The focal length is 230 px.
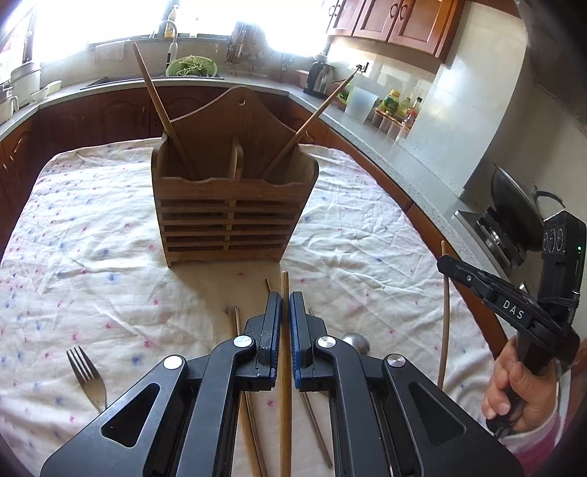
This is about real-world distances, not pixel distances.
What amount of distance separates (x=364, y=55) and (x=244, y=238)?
1667 millimetres

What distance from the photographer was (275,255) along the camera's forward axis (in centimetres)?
27.7

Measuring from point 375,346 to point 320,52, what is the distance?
2021 millimetres

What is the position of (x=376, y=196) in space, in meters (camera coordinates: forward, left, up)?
(0.487, -0.217, 0.102)

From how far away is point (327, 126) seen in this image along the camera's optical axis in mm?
787

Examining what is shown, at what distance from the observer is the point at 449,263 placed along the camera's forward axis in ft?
0.556

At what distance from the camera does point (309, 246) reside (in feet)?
1.052

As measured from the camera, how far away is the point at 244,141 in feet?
0.706

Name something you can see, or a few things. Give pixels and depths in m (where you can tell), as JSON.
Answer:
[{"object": "steel fork", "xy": [86, 376]}, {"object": "long light-wooden chopstick", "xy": [285, 367]}, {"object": "slatted brown wooden utensil holder", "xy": [228, 216], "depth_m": 0.208}]

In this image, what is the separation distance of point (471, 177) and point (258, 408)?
0.876 m

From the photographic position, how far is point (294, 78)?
129.9 cm

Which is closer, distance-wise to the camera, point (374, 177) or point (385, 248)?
point (385, 248)

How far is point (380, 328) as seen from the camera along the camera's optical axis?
0.832 feet

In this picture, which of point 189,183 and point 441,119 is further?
point 441,119

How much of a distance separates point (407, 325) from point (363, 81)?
1.548 meters

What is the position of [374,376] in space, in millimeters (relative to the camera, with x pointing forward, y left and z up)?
(58, -29, -43)

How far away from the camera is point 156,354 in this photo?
0.166 m

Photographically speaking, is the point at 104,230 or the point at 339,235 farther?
the point at 339,235
